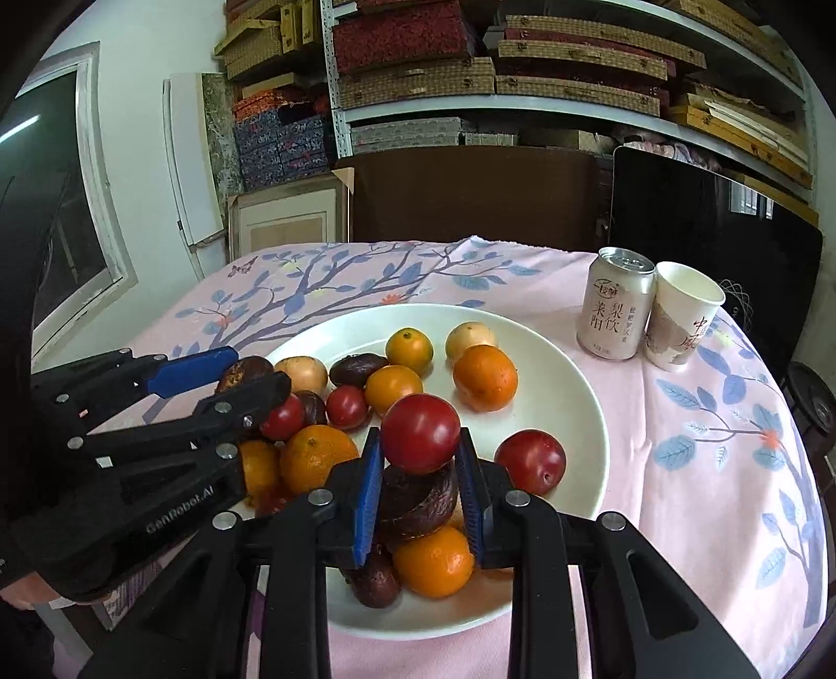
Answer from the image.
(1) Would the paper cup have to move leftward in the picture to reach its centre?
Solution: yes
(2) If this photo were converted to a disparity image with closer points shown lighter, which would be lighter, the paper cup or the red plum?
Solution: the red plum
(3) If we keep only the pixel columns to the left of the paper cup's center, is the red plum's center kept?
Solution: yes
